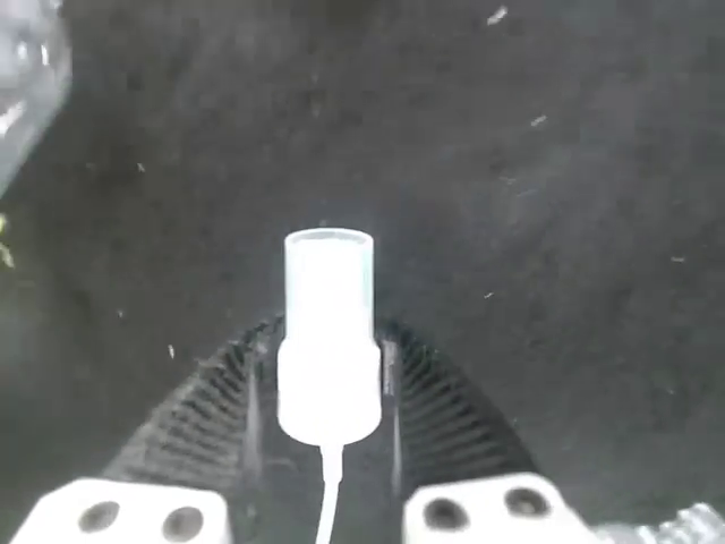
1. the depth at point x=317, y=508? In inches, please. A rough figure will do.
6 inches
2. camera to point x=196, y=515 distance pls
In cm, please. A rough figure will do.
8 centimetres
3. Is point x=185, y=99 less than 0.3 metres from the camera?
yep
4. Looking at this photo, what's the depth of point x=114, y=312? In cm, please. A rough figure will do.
14 centimetres
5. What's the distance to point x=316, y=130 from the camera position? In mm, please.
124 millimetres
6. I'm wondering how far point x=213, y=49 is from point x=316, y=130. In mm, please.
30 millimetres
